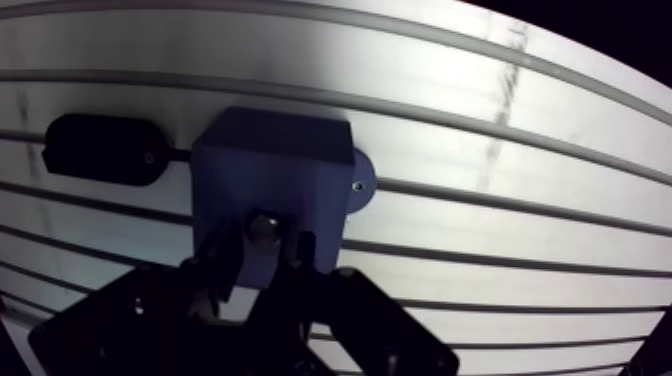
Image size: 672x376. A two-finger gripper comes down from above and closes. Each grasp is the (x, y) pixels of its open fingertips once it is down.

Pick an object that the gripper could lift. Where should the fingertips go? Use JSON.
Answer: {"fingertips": [[104, 199], [106, 86]]}

